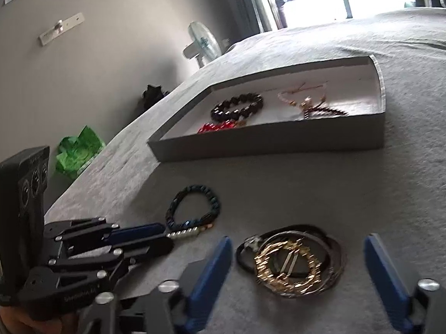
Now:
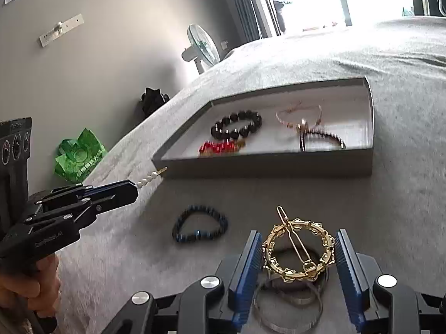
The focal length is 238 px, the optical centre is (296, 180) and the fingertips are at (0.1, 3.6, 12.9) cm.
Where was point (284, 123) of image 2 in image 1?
[287, 101]
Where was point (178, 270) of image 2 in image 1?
[169, 254]
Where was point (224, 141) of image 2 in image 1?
[223, 123]
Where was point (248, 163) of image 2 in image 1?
[249, 137]
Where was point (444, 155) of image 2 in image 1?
out of view
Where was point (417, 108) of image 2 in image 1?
[426, 85]
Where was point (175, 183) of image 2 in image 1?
[172, 166]
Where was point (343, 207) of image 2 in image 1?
[354, 179]
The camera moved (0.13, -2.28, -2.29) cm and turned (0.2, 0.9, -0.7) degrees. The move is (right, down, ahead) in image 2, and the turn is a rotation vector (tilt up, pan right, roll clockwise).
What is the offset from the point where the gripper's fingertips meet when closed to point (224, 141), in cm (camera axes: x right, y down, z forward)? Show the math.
In image 1: (223, 123)
Lens distortion: too large to triangulate
Estimated depth ~ 32.7 cm
Right of the camera ~ -10.3 cm
Down from the camera ~ -5.5 cm
From the fingertips = (right, down, depth) - fingertips = (-10.3, -5.5, 32.7) - (0.1, 3.6, 12.9) = (-10.4, -9.1, 19.8) cm
Between the fingers? no
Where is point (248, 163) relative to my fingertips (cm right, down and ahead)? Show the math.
In image 1: (249, 137)
Lens distortion: small
Corrected for the turn = (249, 137) rotated by (-0.2, -0.9, 0.7) degrees = (246, 137)
Shift in y = 137 - 163 = -26 px
Pixels from centre = 137 - 180 = -43 px
Depth = (focal length * move down - pixels from centre * move ahead) / shift = (238 * (-2.28) - (-43) * (-2.29)) / (-26) = (-542.64 - 98.47) / (-26) = -641.11 / (-26) = 24.7 cm
Right of the camera = (x - centre x) * depth / focal length = (248 - 296) * 24.7 / 238 = -5.0 cm
Down from the camera = (y - centre y) * depth / focal length = (163 - 180) * 24.7 / 238 = -1.8 cm
From the fingertips = (right, down, depth) - fingertips = (-5.0, -1.8, 24.7) - (0.1, 3.6, 12.9) = (-5.1, -5.4, 11.8) cm
Between the fingers? no
